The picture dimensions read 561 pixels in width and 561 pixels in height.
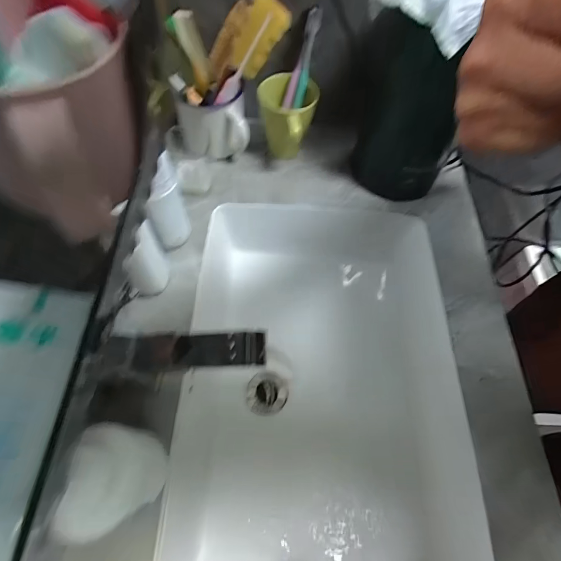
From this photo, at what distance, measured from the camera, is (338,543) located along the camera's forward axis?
0.396 m

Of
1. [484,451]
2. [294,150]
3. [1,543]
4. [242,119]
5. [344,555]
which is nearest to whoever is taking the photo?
[1,543]

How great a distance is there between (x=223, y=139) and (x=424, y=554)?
603mm

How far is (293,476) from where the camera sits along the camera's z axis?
436 mm

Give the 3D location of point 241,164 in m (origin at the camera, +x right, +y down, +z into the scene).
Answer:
(-0.062, -0.183, 0.513)

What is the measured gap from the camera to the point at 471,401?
0.380 m

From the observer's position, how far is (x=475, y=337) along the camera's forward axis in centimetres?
41.4

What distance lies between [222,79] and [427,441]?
58.6 cm

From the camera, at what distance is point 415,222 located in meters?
0.498

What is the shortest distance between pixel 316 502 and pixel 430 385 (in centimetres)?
22.9

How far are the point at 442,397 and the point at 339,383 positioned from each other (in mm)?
148

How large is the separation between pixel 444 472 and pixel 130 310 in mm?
457

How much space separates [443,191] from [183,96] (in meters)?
0.415

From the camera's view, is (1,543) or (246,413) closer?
(1,543)

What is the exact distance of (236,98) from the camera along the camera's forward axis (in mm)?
449

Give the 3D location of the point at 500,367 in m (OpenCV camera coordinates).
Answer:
(0.267, 0.106, 0.396)

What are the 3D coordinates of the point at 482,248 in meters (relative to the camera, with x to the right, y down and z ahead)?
(0.295, -0.046, 0.474)

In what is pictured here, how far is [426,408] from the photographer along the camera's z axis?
0.473 m

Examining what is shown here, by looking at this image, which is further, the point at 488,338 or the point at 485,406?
the point at 488,338

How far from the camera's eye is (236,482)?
0.416 metres

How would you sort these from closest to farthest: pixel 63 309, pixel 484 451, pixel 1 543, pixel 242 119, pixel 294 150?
pixel 1 543 < pixel 63 309 < pixel 484 451 < pixel 242 119 < pixel 294 150

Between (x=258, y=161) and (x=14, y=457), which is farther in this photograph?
(x=258, y=161)

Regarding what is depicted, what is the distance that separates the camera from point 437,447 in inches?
17.62
